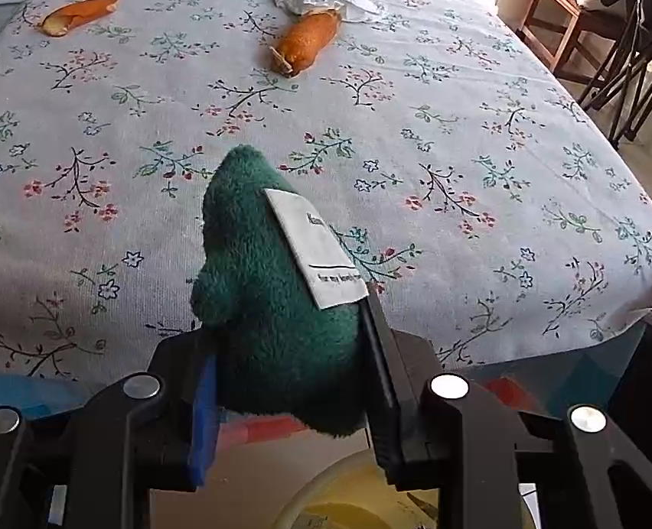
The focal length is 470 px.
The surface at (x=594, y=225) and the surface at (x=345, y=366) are 24 cm apart.
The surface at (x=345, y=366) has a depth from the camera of 10 cm.
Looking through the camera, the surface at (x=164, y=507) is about 46 cm away.
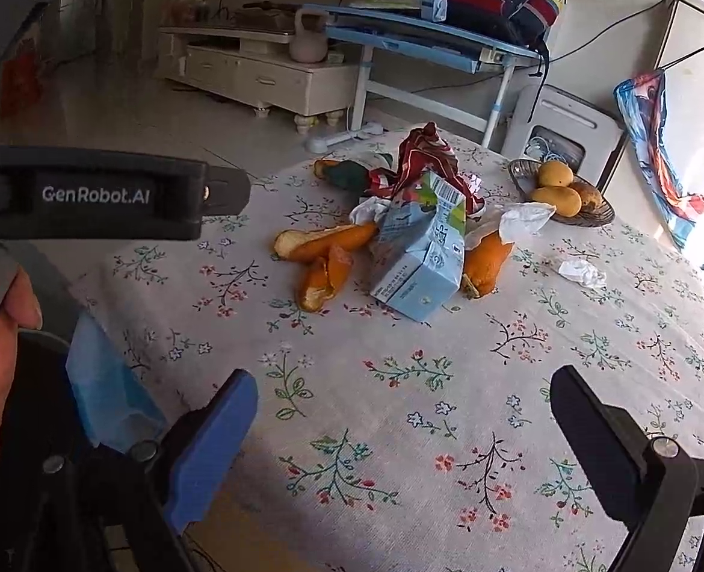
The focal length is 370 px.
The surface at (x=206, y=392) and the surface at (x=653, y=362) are 33 cm apart.
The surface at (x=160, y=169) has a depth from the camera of 7 cm.
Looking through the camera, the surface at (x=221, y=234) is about 28 cm away.
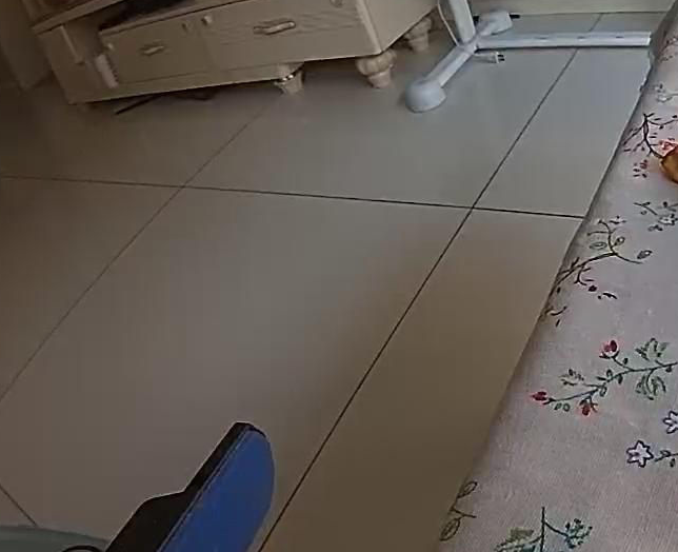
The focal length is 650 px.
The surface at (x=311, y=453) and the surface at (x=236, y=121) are 108 cm apart.
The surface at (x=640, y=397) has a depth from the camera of 21 cm.
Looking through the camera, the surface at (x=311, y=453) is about 80 cm away.
